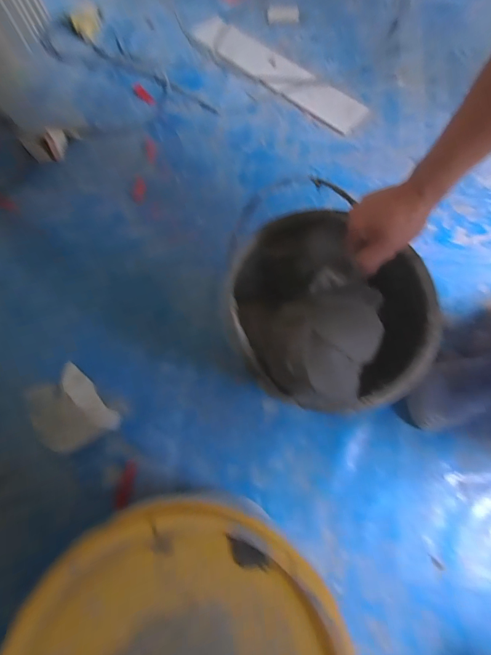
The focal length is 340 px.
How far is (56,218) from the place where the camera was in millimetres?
823

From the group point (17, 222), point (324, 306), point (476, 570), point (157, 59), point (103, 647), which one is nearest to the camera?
point (103, 647)

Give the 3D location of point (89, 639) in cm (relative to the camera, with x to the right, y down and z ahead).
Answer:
(-14.0, 28.0, 30.9)

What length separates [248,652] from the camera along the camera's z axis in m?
0.309

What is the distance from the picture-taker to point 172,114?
3.041 ft

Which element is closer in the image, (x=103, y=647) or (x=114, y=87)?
(x=103, y=647)

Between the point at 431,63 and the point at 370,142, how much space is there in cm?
37.1

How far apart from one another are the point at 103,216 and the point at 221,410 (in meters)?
0.539

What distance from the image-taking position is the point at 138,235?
31.79 inches

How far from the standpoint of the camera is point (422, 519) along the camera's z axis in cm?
62.9

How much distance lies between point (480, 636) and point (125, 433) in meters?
0.708

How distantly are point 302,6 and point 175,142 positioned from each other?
63.8cm

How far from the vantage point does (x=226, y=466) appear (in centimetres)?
65.0

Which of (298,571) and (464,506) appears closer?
(298,571)

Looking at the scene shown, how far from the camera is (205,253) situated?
31.04 inches

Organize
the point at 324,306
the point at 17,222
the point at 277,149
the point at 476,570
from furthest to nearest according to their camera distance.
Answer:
the point at 277,149, the point at 17,222, the point at 476,570, the point at 324,306

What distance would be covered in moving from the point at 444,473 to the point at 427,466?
0.110 ft

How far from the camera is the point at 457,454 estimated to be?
674 millimetres

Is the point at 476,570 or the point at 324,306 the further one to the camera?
the point at 476,570

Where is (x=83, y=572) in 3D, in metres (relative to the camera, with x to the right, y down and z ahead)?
(-0.150, 0.228, 0.321)

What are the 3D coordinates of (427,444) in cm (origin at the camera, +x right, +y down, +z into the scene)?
(35.6, 22.8, 67.1)

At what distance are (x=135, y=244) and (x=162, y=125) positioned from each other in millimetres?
364

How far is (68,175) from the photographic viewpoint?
0.858m
